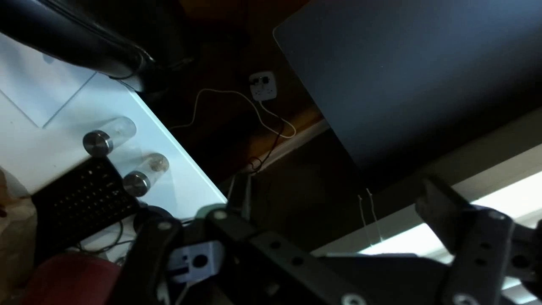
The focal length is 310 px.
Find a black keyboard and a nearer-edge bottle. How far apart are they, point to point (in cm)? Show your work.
Black keyboard: pixel (84, 203), depth ≈ 64.6 cm
Nearer-edge bottle: pixel (152, 166), depth ≈ 56.1 cm
Offset across the image ≈ 19.1 cm
Depth offset = 64.6 - 56.1 = 8.5 cm
Total distance = √(offset across the image² + depth offset²) = √(19.1² + 8.5²) = 20.9 cm
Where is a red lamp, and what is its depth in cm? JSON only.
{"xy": [70, 279], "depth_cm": 42.0}
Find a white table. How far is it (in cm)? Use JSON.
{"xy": [186, 169], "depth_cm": 60.4}
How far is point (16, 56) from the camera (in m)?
0.547
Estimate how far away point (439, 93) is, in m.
0.562
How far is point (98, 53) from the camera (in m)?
0.344
